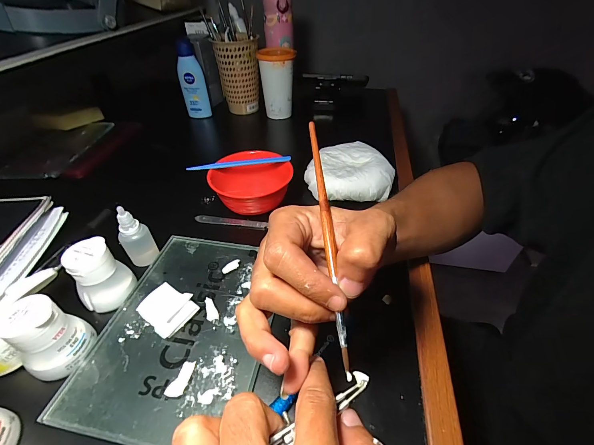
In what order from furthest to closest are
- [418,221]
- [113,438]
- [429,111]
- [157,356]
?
[429,111] > [418,221] > [157,356] > [113,438]

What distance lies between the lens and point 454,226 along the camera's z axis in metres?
0.306

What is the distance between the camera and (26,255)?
0.336 meters

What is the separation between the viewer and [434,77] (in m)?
0.978

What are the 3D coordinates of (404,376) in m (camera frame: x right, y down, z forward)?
(0.089, 0.128, 0.243)

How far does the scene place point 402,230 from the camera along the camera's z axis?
0.878ft

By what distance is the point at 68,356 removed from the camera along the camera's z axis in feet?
0.799

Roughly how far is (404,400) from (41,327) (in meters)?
0.284

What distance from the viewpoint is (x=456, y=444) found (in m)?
0.206

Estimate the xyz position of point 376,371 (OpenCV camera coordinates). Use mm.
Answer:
(66, 124, 244)

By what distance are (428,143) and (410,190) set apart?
40.44 inches

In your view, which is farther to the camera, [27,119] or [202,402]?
[27,119]

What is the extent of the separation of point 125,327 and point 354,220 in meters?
0.234

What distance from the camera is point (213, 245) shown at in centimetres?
35.2

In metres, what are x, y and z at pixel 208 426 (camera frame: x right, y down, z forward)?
(-0.041, 0.096, 0.137)

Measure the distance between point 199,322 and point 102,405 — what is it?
9.1cm

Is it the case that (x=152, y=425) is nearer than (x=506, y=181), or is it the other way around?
(x=152, y=425)

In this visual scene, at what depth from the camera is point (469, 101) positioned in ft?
3.465

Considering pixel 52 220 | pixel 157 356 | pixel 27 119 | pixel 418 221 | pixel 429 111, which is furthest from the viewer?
pixel 429 111

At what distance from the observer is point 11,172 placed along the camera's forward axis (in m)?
0.466

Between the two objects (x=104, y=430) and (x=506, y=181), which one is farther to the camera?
(x=506, y=181)

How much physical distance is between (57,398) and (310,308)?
224 millimetres

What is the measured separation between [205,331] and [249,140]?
0.505 meters
